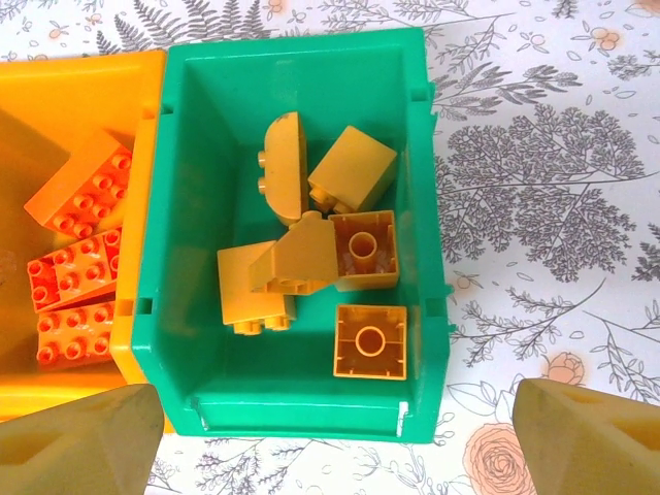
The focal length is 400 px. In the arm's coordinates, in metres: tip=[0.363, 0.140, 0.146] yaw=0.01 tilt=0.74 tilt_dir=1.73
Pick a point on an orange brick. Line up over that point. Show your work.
Orange brick: pixel (74, 335)
Where the gripper would land: (363, 384)
Offset right in the picture: about -0.158 m
Offset up in the picture: about 0.026 m
Picture right, in the arm's axes = (cos(yaw), sin(yaw)) = (cos(0.01), sin(0.01)) = (1.000, 0.010)
Picture up, in the arm's axes = (-sin(yaw), cos(yaw)) = (-0.010, 1.000)
Move = offset right * picture right + offset up * picture up = -0.158 * (1.000, 0.010) + 0.026 * (-0.010, 1.000) = (-0.158, 0.024) m
Target = tip + move = (0.363, 0.140) + (-0.158, 0.024) = (0.205, 0.164) m
Length of the move = sqrt((-0.158)^2 + 0.024^2) = 0.160 m
Lined up before moving (within 0.02 m)? 0.160 >= 0.02, so no
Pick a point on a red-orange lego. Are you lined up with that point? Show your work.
Red-orange lego: pixel (76, 198)
Where the gripper would land: (363, 384)
Offset right in the picture: about -0.161 m
Offset up in the picture: about 0.103 m
Picture right, in the arm's axes = (cos(yaw), sin(yaw)) = (cos(0.01), sin(0.01)) = (1.000, 0.010)
Picture up, in the arm's axes = (-sin(yaw), cos(yaw)) = (-0.010, 1.000)
Move = offset right * picture right + offset up * picture up = -0.161 * (1.000, 0.010) + 0.103 * (-0.010, 1.000) = (-0.162, 0.101) m
Target = tip + move = (0.363, 0.140) + (-0.162, 0.101) = (0.201, 0.241) m
Length of the move = sqrt((-0.162)^2 + 0.101^2) = 0.191 m
Lined up (within 0.02 m)? 0.191 >= 0.02, so no
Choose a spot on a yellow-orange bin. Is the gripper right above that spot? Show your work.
Yellow-orange bin: pixel (56, 102)
Where the gripper would land: (363, 384)
Offset right in the picture: about -0.158 m
Offset up in the picture: about 0.145 m
Picture right, in the arm's axes = (cos(yaw), sin(yaw)) = (cos(0.01), sin(0.01)) = (1.000, 0.010)
Picture up, in the arm's axes = (-sin(yaw), cos(yaw)) = (-0.010, 1.000)
Move = offset right * picture right + offset up * picture up = -0.158 * (1.000, 0.010) + 0.145 * (-0.010, 1.000) = (-0.159, 0.143) m
Target = tip + move = (0.363, 0.140) + (-0.159, 0.143) = (0.204, 0.283) m
Length of the move = sqrt((-0.159)^2 + 0.143^2) = 0.214 m
Lined up (within 0.02 m)? 0.214 >= 0.02, so no
